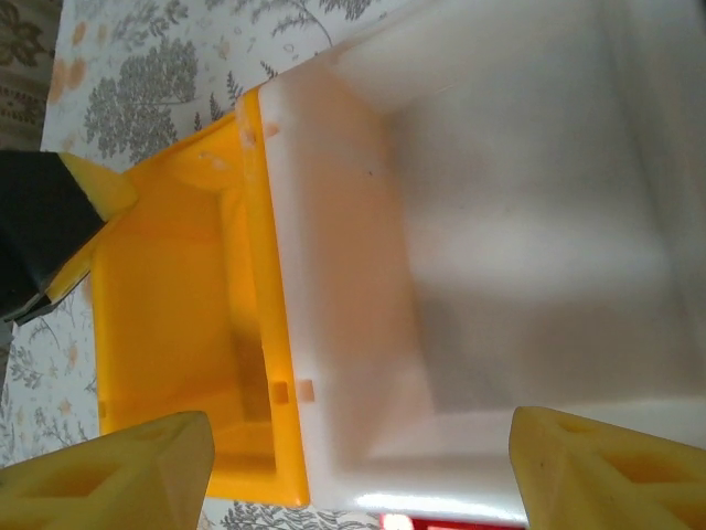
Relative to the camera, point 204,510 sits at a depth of 27 cm.
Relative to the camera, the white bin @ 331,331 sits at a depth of 14 cm.
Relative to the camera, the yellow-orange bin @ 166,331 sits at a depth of 22 cm.
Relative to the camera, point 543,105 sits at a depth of 18 cm.
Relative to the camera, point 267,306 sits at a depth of 14 cm.
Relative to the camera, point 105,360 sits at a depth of 20 cm.
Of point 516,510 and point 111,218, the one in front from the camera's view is point 516,510.
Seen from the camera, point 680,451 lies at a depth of 7 cm.
